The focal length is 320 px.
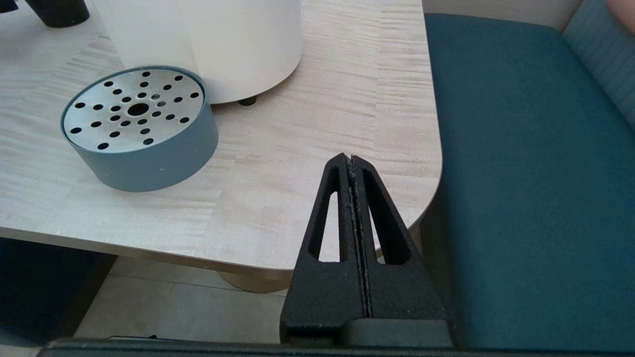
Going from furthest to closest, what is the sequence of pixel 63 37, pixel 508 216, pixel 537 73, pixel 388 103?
pixel 537 73 > pixel 508 216 > pixel 63 37 > pixel 388 103

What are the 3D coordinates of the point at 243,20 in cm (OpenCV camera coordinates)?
(-6.9, -14.6, 28.7)

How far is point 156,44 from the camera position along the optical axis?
28.4cm

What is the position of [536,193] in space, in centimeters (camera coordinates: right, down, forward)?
(41.1, 2.4, 59.7)

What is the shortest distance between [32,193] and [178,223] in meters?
0.144

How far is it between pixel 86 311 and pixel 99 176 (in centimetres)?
89.9

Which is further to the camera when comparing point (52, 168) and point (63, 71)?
point (63, 71)

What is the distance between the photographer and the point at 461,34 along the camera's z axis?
0.958 m

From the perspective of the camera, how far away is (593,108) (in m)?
0.737

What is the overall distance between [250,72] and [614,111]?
2.803 feet

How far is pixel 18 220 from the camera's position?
0.262m

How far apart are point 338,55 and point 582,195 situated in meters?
0.538

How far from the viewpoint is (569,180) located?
0.614 m

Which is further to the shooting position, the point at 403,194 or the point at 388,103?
the point at 388,103

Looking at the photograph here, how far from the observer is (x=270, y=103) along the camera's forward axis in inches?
14.16

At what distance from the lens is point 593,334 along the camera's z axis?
452mm

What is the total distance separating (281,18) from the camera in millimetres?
316

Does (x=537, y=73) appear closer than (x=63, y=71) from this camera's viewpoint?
No

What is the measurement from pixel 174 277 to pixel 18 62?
2.381 feet

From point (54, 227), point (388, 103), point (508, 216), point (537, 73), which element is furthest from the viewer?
point (537, 73)

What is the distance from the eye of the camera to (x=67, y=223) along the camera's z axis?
259 mm

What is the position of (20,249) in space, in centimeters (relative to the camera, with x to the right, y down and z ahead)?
(-68.1, 15.6, 71.7)

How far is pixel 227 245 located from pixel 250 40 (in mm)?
194
